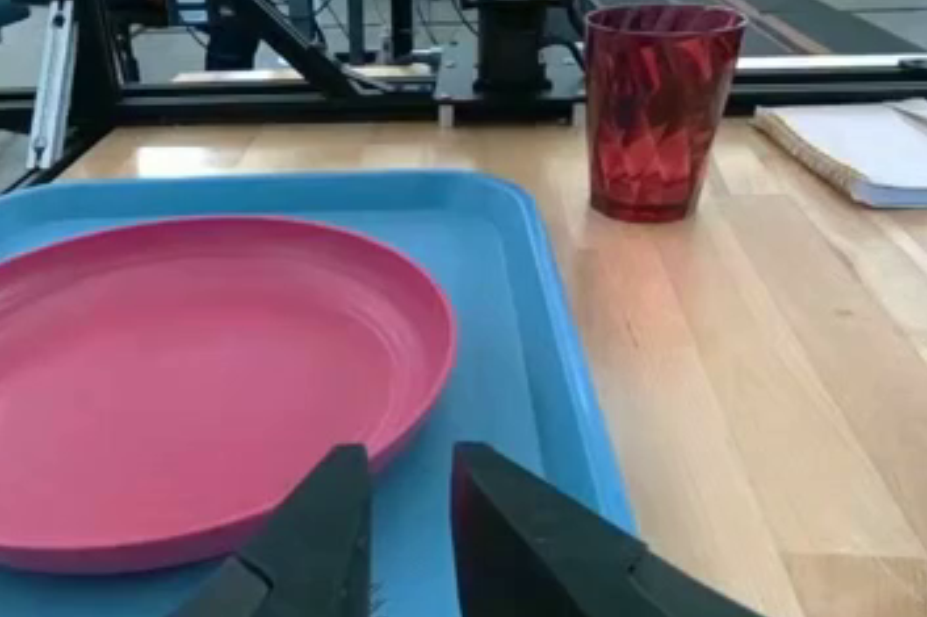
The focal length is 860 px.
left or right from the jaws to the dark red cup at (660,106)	right
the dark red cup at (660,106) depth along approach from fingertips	39.9 centimetres
